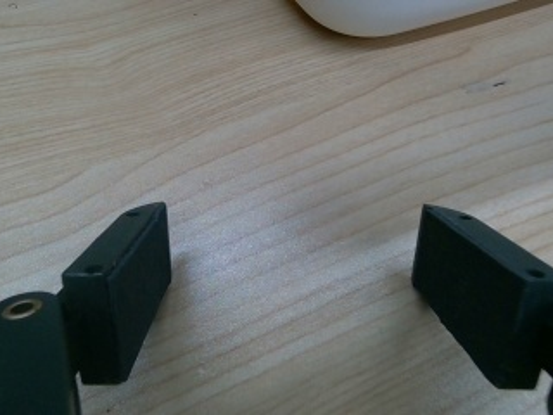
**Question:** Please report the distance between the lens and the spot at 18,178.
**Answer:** 4.6 in

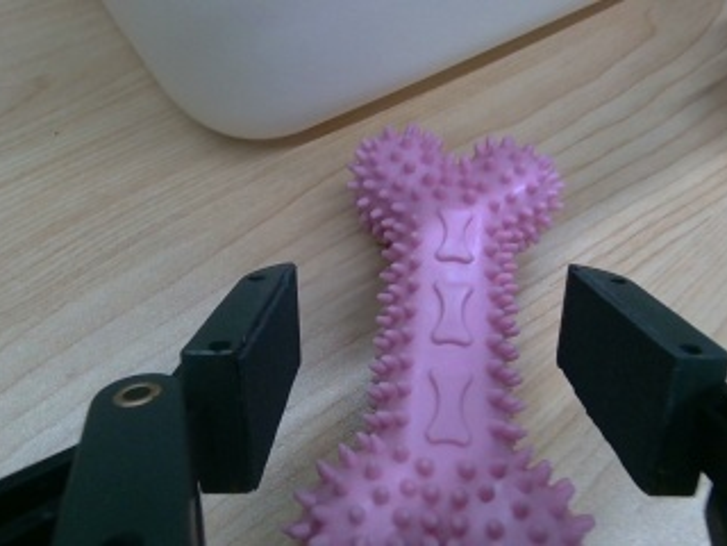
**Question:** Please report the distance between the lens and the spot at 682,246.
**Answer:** 5.9 in

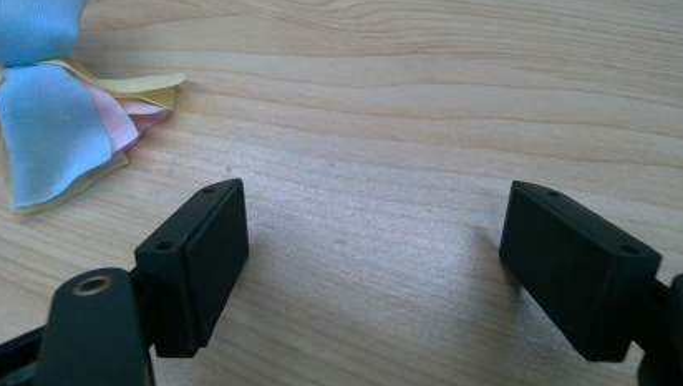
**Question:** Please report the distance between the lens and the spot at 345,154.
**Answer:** 4.6 in

